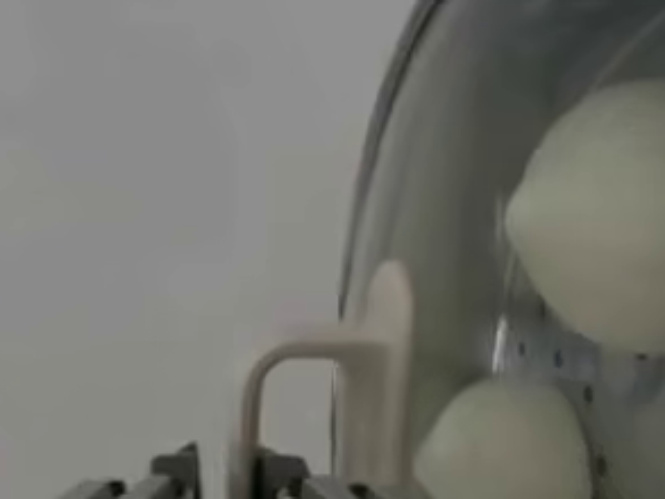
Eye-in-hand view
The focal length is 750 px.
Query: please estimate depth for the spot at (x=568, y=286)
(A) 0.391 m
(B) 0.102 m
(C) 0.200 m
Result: C
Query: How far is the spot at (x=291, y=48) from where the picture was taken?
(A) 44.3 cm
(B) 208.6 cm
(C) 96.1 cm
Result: A
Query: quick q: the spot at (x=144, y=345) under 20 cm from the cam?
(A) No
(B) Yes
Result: A
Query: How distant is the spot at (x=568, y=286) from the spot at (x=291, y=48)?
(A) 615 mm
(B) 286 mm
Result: B
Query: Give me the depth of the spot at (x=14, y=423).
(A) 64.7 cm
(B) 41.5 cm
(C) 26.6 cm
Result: B
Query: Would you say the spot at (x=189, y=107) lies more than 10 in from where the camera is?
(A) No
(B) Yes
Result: B
